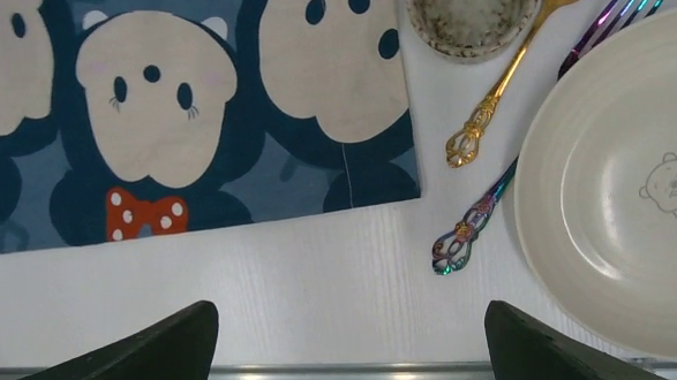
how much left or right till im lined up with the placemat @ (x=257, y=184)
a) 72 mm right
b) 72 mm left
b
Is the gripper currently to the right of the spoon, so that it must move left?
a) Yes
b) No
b
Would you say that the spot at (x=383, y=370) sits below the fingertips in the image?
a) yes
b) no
a
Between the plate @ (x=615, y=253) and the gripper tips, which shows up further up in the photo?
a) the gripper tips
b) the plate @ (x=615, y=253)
b
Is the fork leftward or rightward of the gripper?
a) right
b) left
a
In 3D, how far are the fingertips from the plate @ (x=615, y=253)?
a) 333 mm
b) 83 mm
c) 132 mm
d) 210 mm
d
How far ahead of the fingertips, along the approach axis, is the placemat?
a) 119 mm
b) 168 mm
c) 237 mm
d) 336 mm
b
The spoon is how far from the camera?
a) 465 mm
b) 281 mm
b
